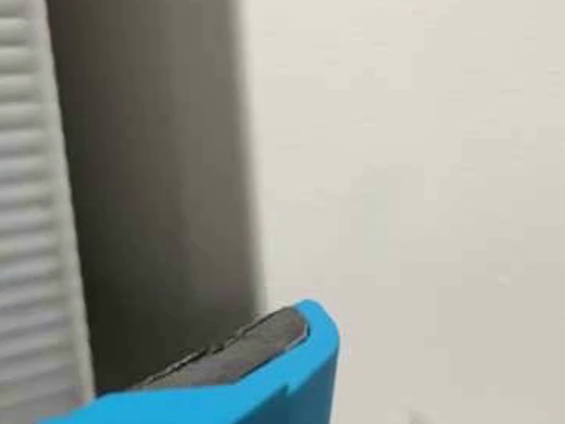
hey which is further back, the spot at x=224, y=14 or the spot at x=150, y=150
spot at x=150, y=150
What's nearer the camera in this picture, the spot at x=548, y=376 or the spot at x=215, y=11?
spot at x=548, y=376
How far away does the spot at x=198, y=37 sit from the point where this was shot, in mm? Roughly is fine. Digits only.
232
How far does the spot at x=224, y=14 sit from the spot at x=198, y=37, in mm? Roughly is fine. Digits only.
14
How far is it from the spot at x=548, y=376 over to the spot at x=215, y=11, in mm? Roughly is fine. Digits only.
144
